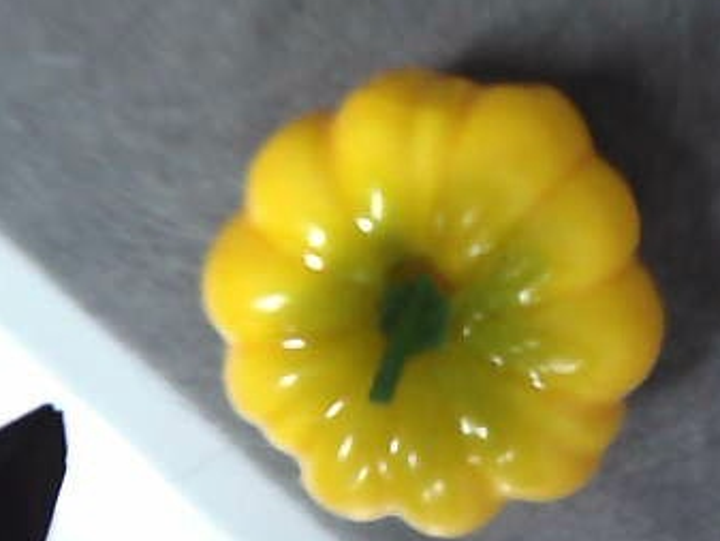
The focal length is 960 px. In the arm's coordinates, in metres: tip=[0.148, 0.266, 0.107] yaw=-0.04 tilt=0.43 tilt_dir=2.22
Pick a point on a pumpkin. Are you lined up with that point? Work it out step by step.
Pumpkin: pixel (430, 298)
Where the gripper would land: (496, 366)
Offset right in the picture ≈ -0.011 m
Offset up in the picture ≈ 0.012 m
Picture right, in the arm's axes = (cos(yaw), sin(yaw)) = (cos(-0.04), sin(-0.04)) = (0.999, -0.040)
Picture up, in the arm's axes = (-sin(yaw), cos(yaw)) = (0.040, 0.999)
Move = offset right × picture right + offset up × picture up = -0.011 × (0.999, -0.040) + 0.012 × (0.040, 0.999) = (-0.011, 0.012) m
Target = tip + move = (0.148, 0.266) + (-0.011, 0.012) = (0.137, 0.278) m
Length of the move = √((-0.011)² + 0.012²) = 0.016 m
Lined up (within 0.02 m)? 0.016 < 0.02, so yes
